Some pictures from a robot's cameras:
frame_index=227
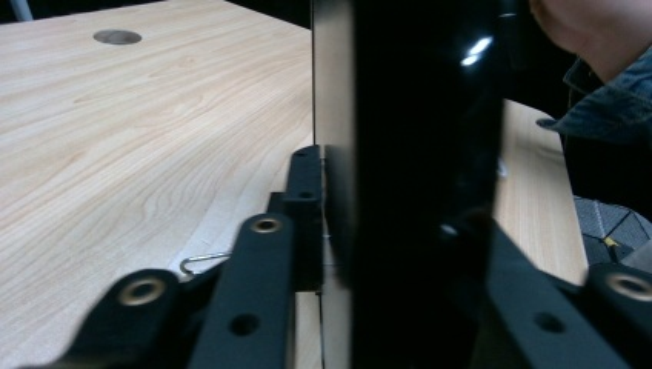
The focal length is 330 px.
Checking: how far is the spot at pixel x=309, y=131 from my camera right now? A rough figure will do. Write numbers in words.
Thirty-one centimetres.
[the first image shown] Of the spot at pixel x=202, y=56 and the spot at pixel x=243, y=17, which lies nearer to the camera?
The spot at pixel x=202, y=56.
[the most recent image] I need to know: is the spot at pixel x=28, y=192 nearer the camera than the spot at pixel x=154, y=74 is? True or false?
True.
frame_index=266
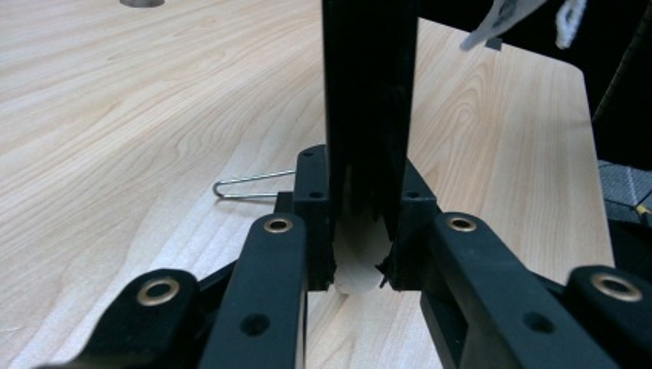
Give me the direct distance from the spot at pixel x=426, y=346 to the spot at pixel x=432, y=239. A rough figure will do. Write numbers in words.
Ten centimetres.
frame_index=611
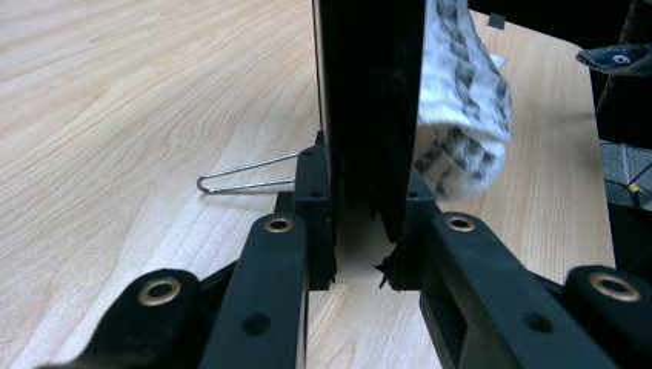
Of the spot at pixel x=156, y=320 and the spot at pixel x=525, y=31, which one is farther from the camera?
The spot at pixel x=525, y=31.
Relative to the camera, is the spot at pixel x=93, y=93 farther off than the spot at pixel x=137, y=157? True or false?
True.
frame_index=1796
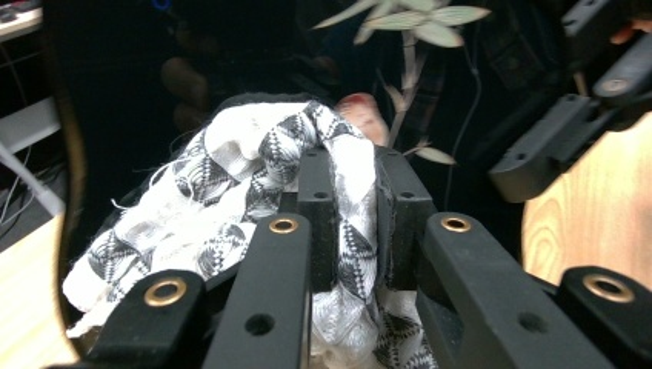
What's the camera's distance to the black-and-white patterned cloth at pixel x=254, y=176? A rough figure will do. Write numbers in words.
Eleven centimetres.
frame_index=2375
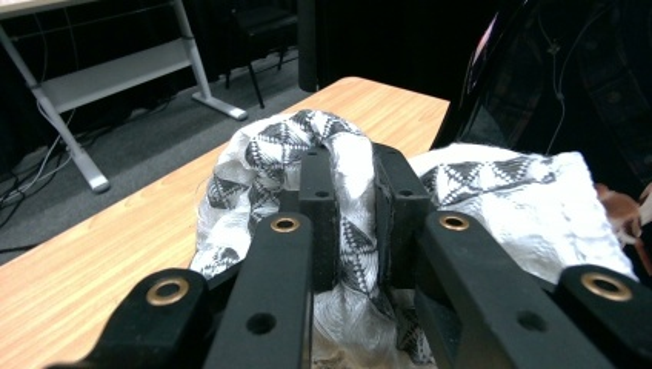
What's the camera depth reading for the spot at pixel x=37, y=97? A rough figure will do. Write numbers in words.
One hundred forty-three centimetres.
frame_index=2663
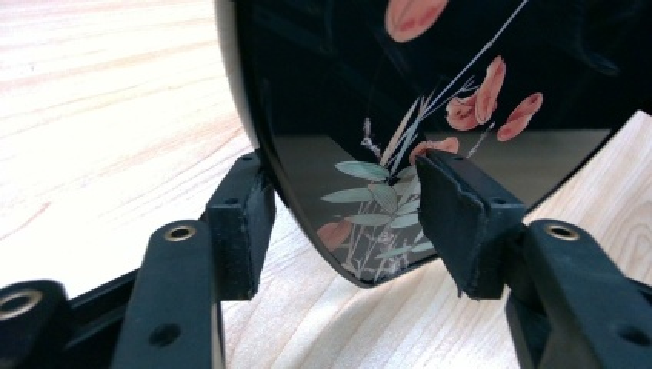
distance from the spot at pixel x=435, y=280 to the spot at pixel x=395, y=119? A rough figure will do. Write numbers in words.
Twelve centimetres.
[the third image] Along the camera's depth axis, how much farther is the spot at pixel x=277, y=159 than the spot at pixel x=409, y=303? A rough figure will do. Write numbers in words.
Five centimetres.
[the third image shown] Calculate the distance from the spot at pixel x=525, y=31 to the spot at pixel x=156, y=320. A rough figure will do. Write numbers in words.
Fifty-three centimetres.
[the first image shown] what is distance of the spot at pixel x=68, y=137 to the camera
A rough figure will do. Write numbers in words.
Twenty-four centimetres.
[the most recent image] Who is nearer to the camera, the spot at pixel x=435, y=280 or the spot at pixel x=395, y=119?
The spot at pixel x=395, y=119.
